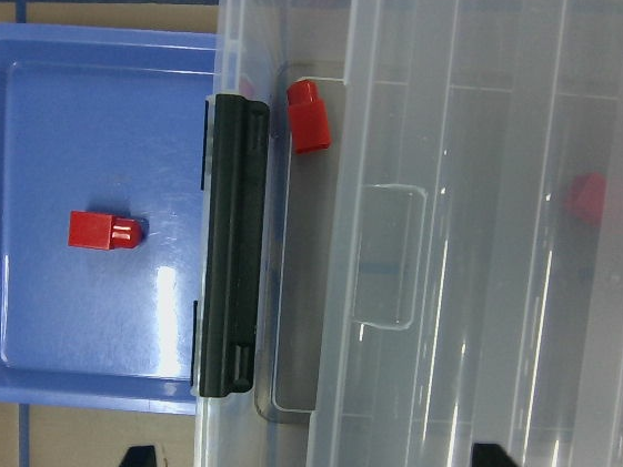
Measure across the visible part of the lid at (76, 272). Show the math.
Physical span ≈ 33.3 cm
Edges: (69, 404), (91, 28)
Apparent span = √((91 − 69)² + (404 − 28)²) = 377 px
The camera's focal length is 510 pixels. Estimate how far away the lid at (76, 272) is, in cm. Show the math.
Distance from the camera = focal length × physical span ÷ apparent span = 510 × 33.3 ÷ 377 = 45.0 cm
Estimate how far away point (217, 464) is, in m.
0.314
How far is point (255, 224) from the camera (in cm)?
30.9
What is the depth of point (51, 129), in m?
0.469
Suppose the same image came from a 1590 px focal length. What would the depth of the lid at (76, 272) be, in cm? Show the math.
Distance from the camera = focal length × physical span ÷ apparent span = 1590 × 33.3 ÷ 377 = 140.4 cm
